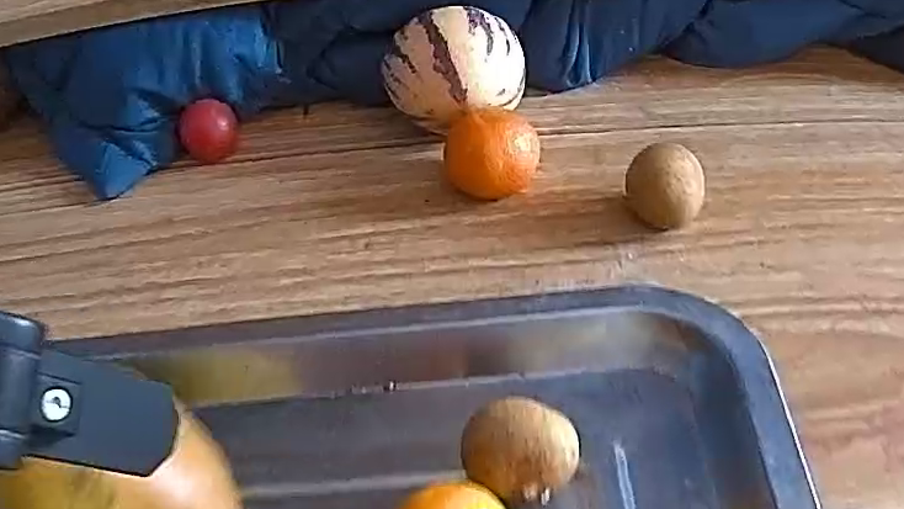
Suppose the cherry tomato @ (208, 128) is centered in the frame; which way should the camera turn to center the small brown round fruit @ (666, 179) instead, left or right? right
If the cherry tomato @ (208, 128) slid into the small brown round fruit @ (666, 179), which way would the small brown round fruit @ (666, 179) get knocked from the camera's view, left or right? right
